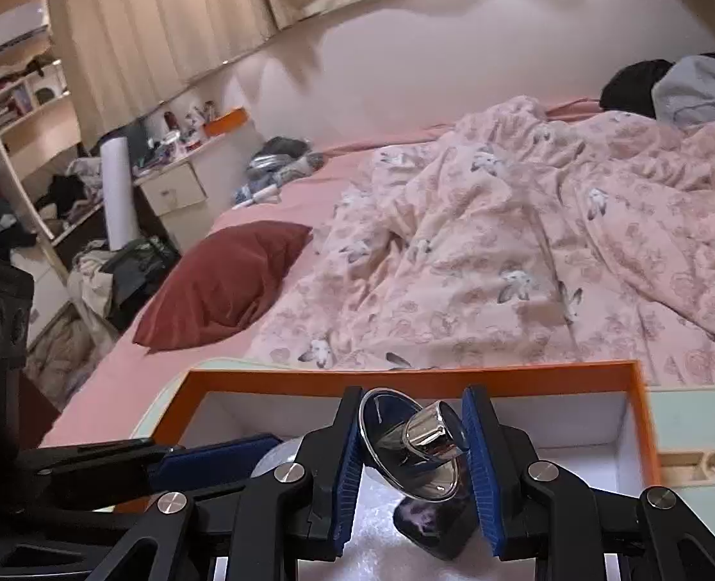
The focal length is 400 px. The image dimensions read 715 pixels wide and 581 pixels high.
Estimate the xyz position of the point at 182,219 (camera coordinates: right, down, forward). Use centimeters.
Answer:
(-76.0, -30.2, 156.7)

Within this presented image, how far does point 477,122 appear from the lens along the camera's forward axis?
91.7 cm

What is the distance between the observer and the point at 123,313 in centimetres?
163.3

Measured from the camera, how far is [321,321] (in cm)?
68.3

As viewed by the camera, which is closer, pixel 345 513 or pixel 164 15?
pixel 345 513

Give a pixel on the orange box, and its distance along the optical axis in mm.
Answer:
[415, 375], 163 mm

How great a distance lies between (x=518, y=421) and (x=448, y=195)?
0.49m

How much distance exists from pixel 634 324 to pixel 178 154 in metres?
1.60

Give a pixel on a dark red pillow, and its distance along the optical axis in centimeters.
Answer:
(223, 288), 86.4 centimeters

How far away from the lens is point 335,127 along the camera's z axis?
1.51 m

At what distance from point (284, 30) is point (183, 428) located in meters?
1.55

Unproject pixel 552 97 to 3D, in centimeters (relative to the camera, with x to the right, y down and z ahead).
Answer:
(63.3, -66.1, 109.3)

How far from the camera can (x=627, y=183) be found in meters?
0.58

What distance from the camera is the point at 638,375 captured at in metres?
0.12

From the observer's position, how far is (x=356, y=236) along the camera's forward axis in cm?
80.5

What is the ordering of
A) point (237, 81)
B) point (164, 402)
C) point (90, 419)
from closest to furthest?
1. point (164, 402)
2. point (90, 419)
3. point (237, 81)

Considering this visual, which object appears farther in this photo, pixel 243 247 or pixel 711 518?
pixel 243 247

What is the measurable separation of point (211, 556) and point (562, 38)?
140.6 centimetres

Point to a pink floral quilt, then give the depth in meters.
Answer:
[544,257], 0.523 meters

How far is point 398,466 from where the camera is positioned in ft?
0.32

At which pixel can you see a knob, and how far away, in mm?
(415,453), 97 mm
